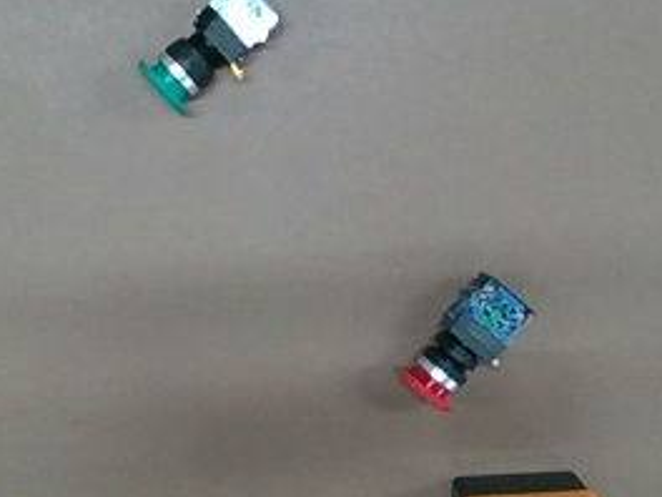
> Let me know the depth of the point at (307, 159). [cm] A rough figure will do. Answer in a sentence.
The depth is 56 cm.
> Where along the depth axis is the point at (382, 485), counting from the camera, in cm? A rough figure will do. Tell me briefly.
About 59 cm from the camera.
> Can you tell how far the point at (342, 41) is from the camera, in cm? A rough figure will do. Tell me briefly.
55 cm from the camera.
> From the viewpoint of this shot, is the point at (284, 335) under 30 cm away?
nope
> I want to know how far the point at (249, 194) is from the camera. [cm] A rough figure will do. Answer in a sentence.
It's 56 cm away.
> Looking at this photo, what's the depth of the point at (660, 254), in cm? A rough figure will do. Answer in a sentence.
It's about 58 cm away.
